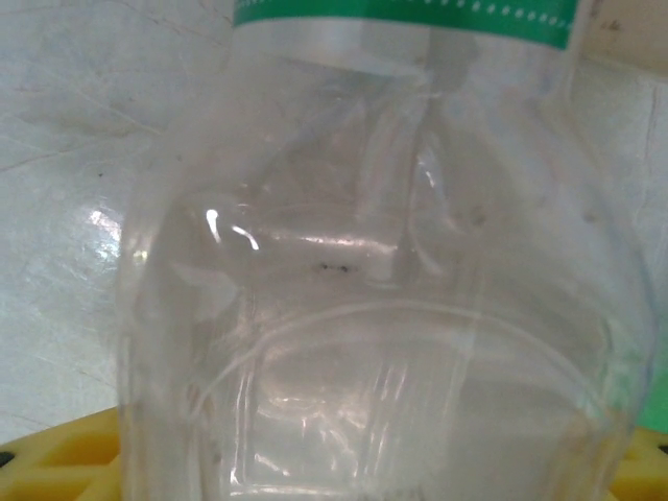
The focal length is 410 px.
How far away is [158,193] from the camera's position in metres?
0.08

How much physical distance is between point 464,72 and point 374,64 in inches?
0.69

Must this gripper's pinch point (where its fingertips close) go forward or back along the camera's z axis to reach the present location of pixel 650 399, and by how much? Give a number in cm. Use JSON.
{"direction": "forward", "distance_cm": 2.1}

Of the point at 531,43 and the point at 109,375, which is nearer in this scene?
the point at 531,43

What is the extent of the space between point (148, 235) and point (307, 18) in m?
0.05

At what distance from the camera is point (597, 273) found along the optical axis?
0.10 meters

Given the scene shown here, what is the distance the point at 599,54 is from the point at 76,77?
9.6 cm

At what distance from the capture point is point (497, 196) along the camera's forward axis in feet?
0.28

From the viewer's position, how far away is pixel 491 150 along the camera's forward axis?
0.273 feet

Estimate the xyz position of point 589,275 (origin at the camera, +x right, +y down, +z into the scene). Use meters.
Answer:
(0.062, 0.006, 0.097)

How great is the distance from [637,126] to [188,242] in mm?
95

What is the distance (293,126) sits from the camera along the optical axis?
7.8cm

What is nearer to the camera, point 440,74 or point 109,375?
point 440,74

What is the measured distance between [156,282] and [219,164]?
0.03m

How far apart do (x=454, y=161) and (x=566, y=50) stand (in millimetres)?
28

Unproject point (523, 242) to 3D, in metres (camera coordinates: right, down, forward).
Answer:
(0.044, -0.002, 0.091)

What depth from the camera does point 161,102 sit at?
75 millimetres

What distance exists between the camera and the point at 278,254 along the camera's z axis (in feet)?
0.28

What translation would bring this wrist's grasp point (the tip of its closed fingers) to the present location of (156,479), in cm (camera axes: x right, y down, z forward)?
(-2.8, 0.0, -2.9)

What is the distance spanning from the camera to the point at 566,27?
74 mm

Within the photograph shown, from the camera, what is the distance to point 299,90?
76mm

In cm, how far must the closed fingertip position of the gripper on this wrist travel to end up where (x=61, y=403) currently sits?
6.8

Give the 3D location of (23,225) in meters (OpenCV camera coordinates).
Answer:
(-0.062, -0.005, 0.082)

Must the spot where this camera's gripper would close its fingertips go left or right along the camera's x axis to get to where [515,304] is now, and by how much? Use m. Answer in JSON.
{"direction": "right", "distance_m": 0.043}
